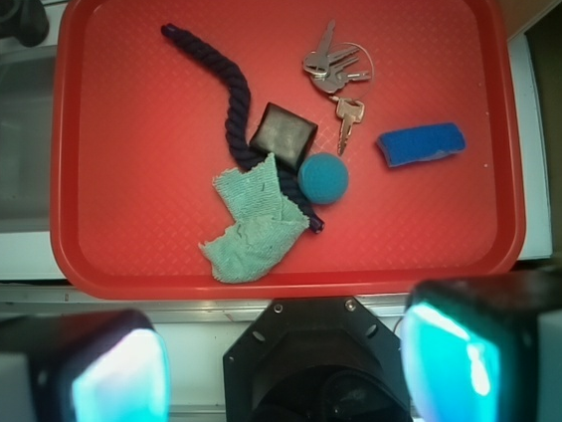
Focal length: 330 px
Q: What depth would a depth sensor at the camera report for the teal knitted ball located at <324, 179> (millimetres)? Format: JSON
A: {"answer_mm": 258}
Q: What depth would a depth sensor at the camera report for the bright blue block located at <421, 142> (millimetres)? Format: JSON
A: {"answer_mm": 276}
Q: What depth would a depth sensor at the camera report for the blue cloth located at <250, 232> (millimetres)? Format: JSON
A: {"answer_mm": 261}
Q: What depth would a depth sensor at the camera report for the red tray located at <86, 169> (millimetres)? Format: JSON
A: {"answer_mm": 284}
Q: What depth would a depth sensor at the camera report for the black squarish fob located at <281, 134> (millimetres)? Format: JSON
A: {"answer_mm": 267}
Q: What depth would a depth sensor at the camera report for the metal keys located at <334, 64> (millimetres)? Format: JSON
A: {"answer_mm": 294}
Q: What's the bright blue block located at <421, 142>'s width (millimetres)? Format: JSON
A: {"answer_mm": 30}
